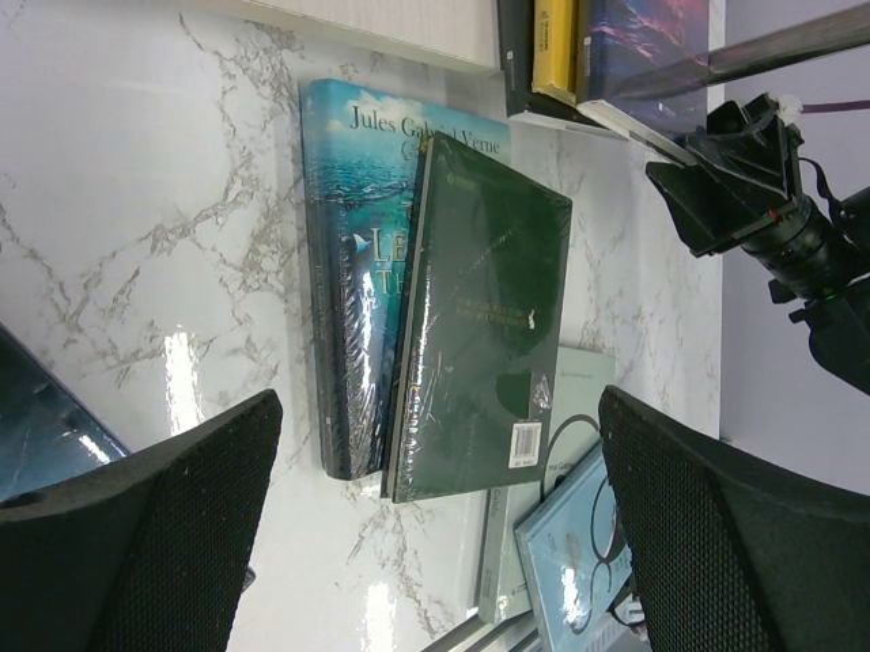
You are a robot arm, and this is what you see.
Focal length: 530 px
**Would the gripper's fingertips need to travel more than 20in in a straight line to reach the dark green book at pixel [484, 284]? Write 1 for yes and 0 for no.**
0

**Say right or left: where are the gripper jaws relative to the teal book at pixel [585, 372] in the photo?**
Left

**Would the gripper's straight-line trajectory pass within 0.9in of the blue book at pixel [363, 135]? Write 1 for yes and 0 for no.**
0

